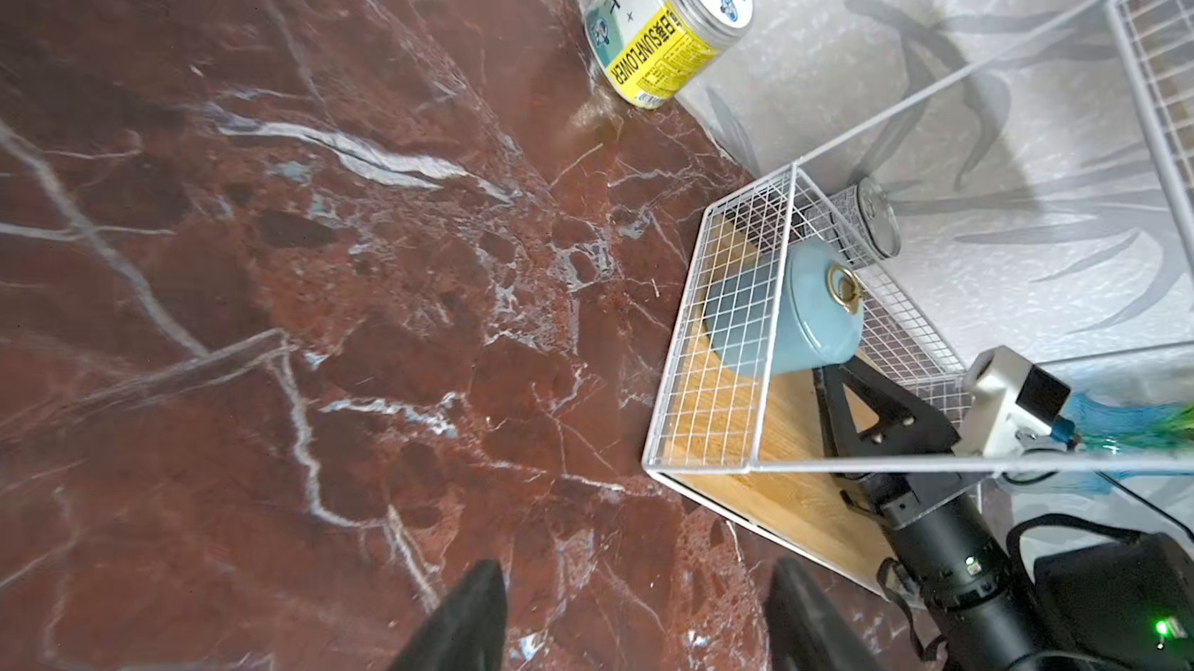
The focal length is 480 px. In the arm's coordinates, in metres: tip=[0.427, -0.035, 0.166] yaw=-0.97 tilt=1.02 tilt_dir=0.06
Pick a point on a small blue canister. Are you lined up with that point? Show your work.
Small blue canister: at (822, 290)
Where the gripper would land if it went straight down: (410, 537)
Offset right in the picture ≈ 0.182 m
Offset up in the picture ≈ 0.121 m
Picture right, in the arm's axes = (cos(yaw), sin(yaw)) = (cos(-0.97), sin(-0.97)) = (0.565, -0.825)
Picture up, in the arm's axes = (-sin(yaw), cos(yaw)) = (0.825, 0.565)
Move = offset right × picture right + offset up × picture up = 0.182 × (0.565, -0.825) + 0.121 × (0.825, 0.565) = (0.203, -0.082) m
Target = tip + move = (0.427, -0.035) + (0.203, -0.082) = (0.630, -0.117) m
Distance to move = √(0.203² + (-0.082)²) = 0.219 m
Lined up (within 0.02 m)? 0.219 ≥ 0.02, so no
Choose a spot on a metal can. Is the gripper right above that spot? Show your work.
Metal can: at (670, 11)
Where the gripper would land if it went straight down: (410, 537)
Offset right in the picture ≈ 0.086 m
Offset up in the picture ≈ 0.274 m
Picture right, in the arm's axes = (cos(yaw), sin(yaw)) = (cos(-0.97), sin(-0.97)) = (0.565, -0.825)
Picture up, in the arm's axes = (-sin(yaw), cos(yaw)) = (0.825, 0.565)
Move = offset right × picture right + offset up × picture up = 0.086 × (0.565, -0.825) + 0.274 × (0.825, 0.565) = (0.275, 0.084) m
Target = tip + move = (0.427, -0.035) + (0.275, 0.084) = (0.702, 0.049) m
Distance to move = √(0.275² + 0.084²) = 0.288 m
Lined up (within 0.02 m)? 0.288 ≥ 0.02, so no
